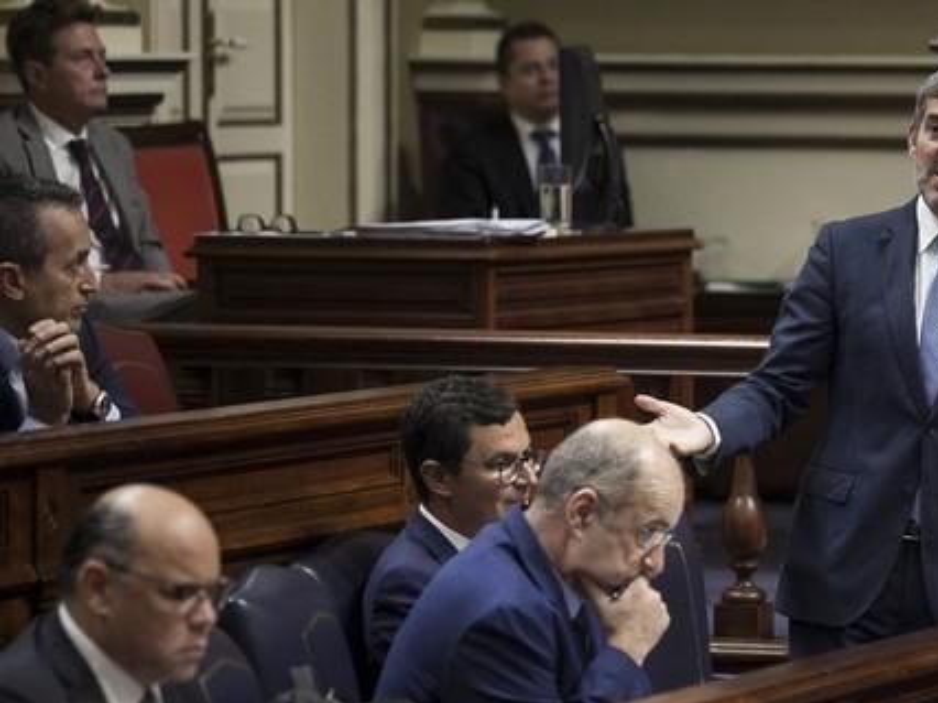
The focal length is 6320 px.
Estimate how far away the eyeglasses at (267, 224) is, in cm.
1512.1
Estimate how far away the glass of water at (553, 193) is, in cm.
1584.4
